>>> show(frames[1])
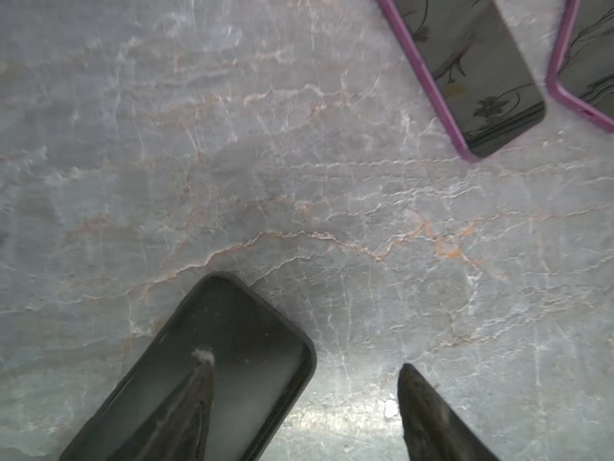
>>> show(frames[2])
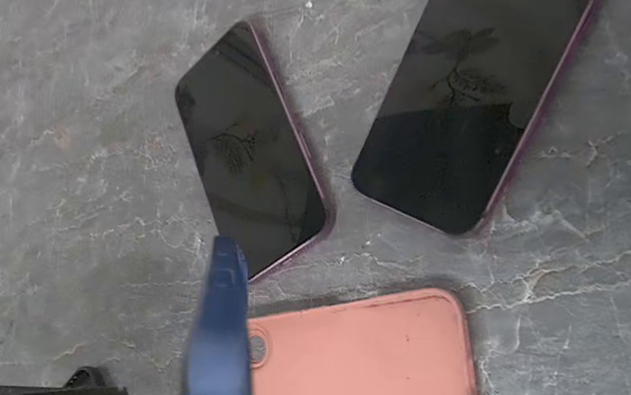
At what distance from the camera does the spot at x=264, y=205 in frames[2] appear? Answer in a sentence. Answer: Relative to the camera, the spot at x=264, y=205 in frames[2] sits at a depth of 12.4 inches.
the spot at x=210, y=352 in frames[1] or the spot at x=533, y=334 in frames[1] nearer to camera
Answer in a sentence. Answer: Of the spot at x=533, y=334 in frames[1] and the spot at x=210, y=352 in frames[1], the one nearer the lens is the spot at x=210, y=352 in frames[1].
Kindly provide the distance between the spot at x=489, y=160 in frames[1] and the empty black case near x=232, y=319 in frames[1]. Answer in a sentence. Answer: A straight line from the spot at x=489, y=160 in frames[1] to the empty black case near x=232, y=319 in frames[1] would be 7.3 inches long.
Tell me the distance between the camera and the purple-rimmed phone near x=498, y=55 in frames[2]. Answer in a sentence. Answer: The image puts the purple-rimmed phone near x=498, y=55 in frames[2] at a depth of 10.6 inches.
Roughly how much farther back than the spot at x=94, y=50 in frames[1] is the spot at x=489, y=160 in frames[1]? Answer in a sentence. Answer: Relative to the camera, the spot at x=489, y=160 in frames[1] is deeper than the spot at x=94, y=50 in frames[1] by 1.4 inches.
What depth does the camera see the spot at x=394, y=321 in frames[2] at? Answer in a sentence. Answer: As far as I can tell, the spot at x=394, y=321 in frames[2] is 10.6 inches from the camera.
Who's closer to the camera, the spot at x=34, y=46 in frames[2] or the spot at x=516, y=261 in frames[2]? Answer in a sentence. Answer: Between the spot at x=34, y=46 in frames[2] and the spot at x=516, y=261 in frames[2], the one that comes first in depth is the spot at x=516, y=261 in frames[2].
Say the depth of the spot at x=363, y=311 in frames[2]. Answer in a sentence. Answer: As far as I can tell, the spot at x=363, y=311 in frames[2] is 11.0 inches from the camera.
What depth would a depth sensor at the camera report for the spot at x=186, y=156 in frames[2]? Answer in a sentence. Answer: Relative to the camera, the spot at x=186, y=156 in frames[2] sits at a depth of 14.5 inches.
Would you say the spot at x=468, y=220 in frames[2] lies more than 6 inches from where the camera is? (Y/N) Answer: Y.
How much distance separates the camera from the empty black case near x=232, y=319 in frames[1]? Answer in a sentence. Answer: Seen from the camera, the empty black case near x=232, y=319 in frames[1] lies at a depth of 5.4 inches.
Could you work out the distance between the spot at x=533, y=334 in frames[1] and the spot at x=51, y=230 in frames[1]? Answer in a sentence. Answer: Between the spot at x=533, y=334 in frames[1] and the spot at x=51, y=230 in frames[1], the distance is 11.1 inches.
